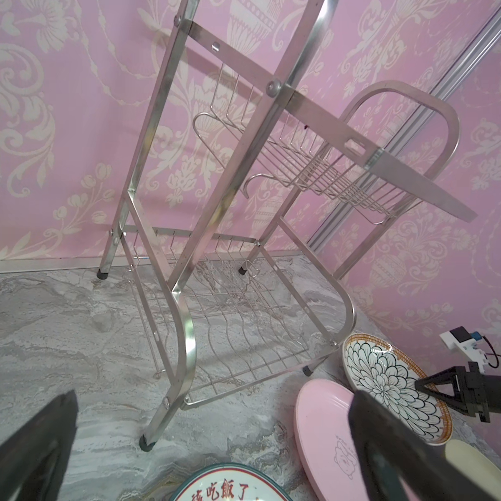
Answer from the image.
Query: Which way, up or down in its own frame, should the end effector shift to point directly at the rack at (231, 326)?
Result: down
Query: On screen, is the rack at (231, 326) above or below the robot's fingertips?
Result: above
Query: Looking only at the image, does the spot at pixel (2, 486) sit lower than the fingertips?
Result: yes
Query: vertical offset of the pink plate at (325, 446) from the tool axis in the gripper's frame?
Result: 33.4 cm down
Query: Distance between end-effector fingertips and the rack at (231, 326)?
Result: 41.1 cm
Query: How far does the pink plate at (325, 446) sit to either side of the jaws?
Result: 16.6 cm right
